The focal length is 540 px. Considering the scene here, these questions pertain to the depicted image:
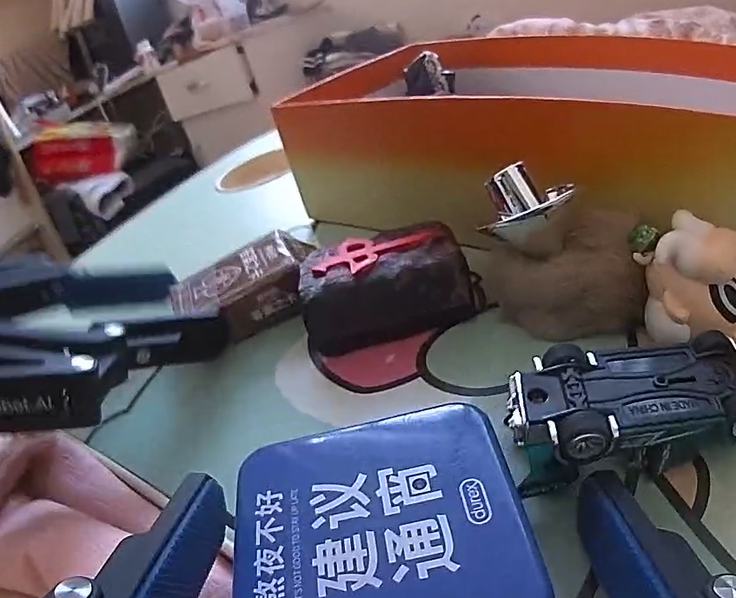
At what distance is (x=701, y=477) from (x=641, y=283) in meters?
0.057

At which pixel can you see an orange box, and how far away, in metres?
(558,163), 0.165 metres

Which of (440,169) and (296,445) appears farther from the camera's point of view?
(440,169)

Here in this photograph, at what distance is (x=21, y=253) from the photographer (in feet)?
5.440

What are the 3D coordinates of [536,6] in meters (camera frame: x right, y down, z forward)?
(0.432, -0.787, 1.223)

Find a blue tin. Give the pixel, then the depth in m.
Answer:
[393,554], 0.094 m

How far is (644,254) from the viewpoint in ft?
0.452

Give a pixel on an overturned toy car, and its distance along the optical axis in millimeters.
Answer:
(645, 398), 107 millimeters

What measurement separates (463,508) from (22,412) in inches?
4.57

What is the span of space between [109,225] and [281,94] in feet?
2.203

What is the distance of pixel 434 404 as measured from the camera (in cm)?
15.9

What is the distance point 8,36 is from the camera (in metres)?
1.692

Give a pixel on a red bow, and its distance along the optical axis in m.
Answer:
(361,253), 0.186 m

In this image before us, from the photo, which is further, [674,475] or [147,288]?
[147,288]

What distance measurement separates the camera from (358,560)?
3.71 inches

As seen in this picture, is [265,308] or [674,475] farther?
[265,308]

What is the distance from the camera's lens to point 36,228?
1674mm

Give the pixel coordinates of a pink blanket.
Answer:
(71, 528)

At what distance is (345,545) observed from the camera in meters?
0.098

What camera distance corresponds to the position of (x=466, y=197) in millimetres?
201

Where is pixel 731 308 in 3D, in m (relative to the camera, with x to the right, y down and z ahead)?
(0.098, 0.001, 0.121)
